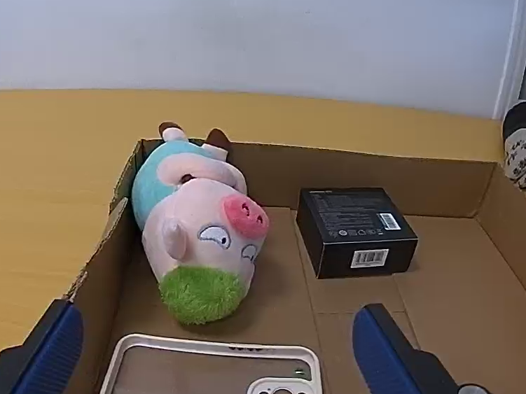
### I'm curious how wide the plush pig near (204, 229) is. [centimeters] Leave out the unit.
9.4

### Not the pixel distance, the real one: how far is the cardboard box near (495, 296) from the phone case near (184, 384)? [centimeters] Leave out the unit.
32.3

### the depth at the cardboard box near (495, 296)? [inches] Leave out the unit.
14.5

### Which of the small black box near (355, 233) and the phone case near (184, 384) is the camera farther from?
small black box

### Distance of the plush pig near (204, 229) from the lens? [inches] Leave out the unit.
12.4

